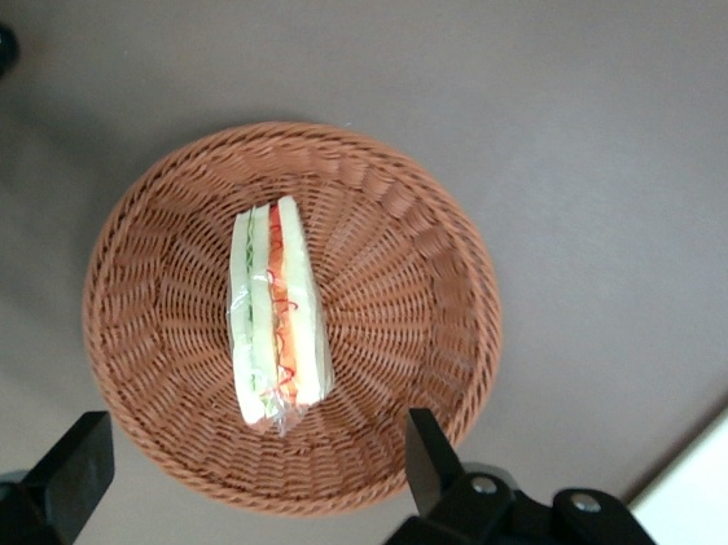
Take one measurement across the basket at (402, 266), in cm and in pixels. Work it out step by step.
Actual span ≈ 28.7 cm
Edges: (136, 442), (444, 190)
Span in pixels = √((444 - 136)² + (442 - 190)²) = 398 px
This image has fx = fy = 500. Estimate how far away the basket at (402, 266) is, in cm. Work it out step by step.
Distance = focal length × actual span / span in pixels = 500 × 28.7 / 398 = 36.1 cm
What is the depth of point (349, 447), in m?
0.401
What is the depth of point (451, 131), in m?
0.370
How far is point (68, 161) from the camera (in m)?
0.385
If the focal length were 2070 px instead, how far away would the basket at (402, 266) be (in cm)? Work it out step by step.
Distance = focal length × actual span / span in pixels = 2070 × 28.7 / 398 = 149.3 cm
